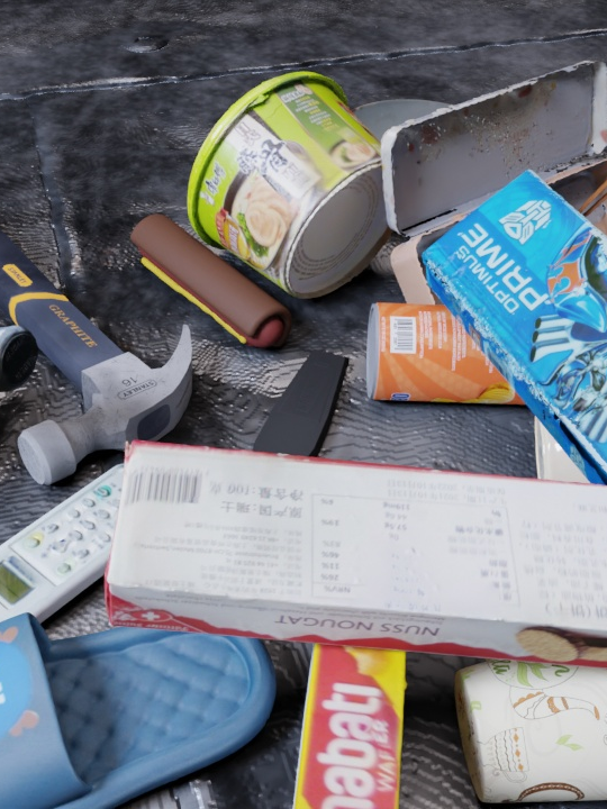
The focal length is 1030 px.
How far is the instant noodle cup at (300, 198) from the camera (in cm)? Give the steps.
Edges: (294, 71), (294, 297)
True span ≈ 16.0 cm
Span in pixels = 297 - 71 = 226 px
Distance from the camera = focal length · true span / span in pixels = 1030 · 16.0 / 226 = 72.9 cm
